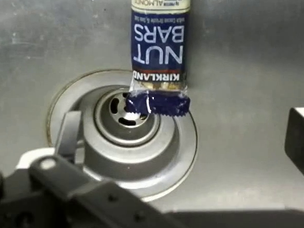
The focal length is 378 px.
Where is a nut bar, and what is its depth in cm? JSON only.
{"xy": [162, 29], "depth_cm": 22.2}
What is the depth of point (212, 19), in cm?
23.4
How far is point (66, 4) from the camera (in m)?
0.246
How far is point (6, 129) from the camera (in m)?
0.296
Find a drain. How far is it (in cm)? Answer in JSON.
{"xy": [127, 138], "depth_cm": 31.5}
